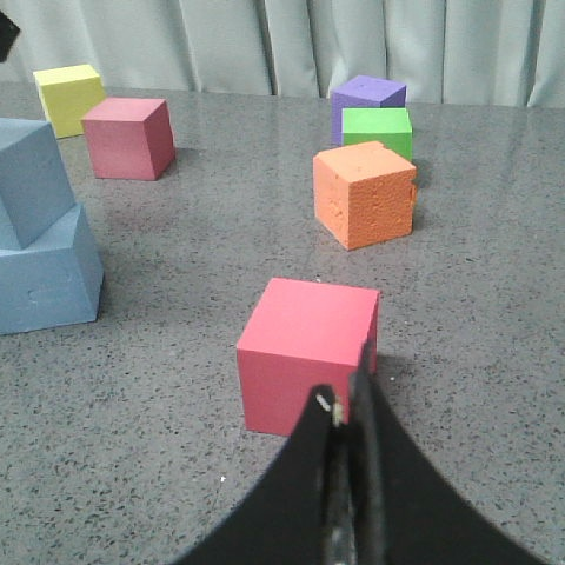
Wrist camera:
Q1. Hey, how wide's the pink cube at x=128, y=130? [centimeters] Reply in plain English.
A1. That'd be about 8.2 centimeters.

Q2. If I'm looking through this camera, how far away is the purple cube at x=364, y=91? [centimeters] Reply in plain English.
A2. The camera is 60.0 centimeters from the purple cube at x=364, y=91.

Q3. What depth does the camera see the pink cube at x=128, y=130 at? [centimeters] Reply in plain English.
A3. The depth is 53.9 centimeters.

